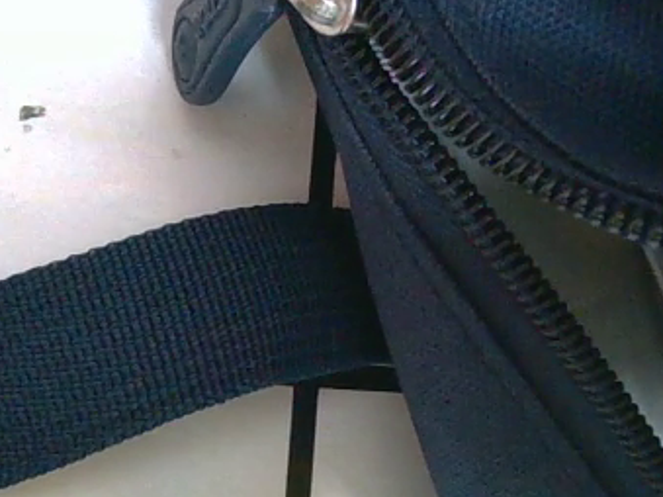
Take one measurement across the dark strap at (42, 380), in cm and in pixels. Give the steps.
Actual span: about 2.4 cm
Edges: (6, 280), (72, 462)
Apparent span = sqrt((72 - 6)^2 + (462 - 280)^2) = 194 px
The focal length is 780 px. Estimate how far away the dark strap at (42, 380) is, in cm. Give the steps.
Distance from the camera = focal length * actual span / apparent span = 780 * 2.4 / 194 = 9.6 cm
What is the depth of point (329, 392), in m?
0.117
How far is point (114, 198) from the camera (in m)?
0.105
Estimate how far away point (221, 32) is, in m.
0.099
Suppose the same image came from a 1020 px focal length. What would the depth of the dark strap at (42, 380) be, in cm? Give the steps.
Distance from the camera = focal length * actual span / apparent span = 1020 * 2.4 / 194 = 12.6 cm
